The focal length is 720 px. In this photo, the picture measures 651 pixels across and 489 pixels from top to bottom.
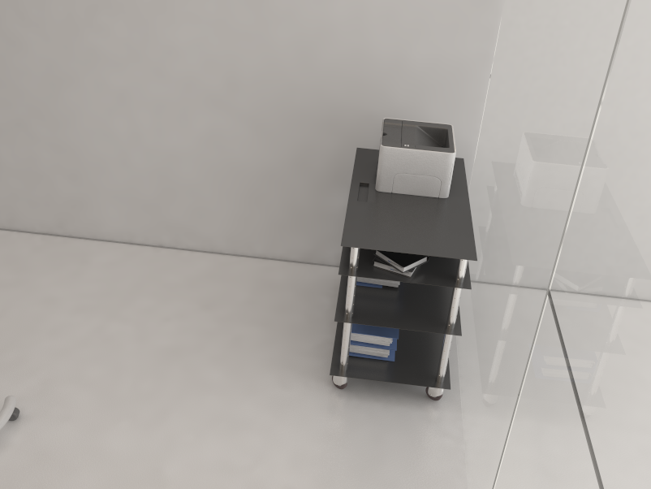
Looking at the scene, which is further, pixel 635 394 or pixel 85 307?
pixel 85 307

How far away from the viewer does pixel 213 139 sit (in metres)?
4.02

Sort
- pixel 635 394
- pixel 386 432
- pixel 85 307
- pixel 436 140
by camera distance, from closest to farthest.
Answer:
pixel 635 394, pixel 386 432, pixel 436 140, pixel 85 307

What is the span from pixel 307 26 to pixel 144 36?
2.82 feet

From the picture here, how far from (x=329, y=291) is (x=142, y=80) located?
1.56 metres

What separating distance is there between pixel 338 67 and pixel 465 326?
1.47 meters

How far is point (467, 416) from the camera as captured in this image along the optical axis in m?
3.23

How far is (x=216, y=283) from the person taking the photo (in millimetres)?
4161

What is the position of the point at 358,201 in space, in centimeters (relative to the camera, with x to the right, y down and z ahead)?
(15, -20, 332)

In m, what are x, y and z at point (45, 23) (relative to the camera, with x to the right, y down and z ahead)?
(-1.47, -1.16, 3.77)

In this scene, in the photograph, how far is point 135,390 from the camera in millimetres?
3409

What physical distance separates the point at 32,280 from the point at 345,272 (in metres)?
2.01

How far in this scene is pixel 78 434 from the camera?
3.16 metres

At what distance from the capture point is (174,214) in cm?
431

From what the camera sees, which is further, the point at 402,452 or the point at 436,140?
the point at 436,140

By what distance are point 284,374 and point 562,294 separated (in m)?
1.90

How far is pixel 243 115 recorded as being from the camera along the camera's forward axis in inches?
155

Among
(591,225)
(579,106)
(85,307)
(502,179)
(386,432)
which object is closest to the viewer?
(591,225)

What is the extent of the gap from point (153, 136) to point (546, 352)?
2.73 m

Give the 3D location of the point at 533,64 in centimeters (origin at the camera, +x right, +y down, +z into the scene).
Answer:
(76, -65, 261)

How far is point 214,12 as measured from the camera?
364 centimetres

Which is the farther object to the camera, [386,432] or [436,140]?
[436,140]

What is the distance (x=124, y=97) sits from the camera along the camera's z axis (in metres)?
3.94
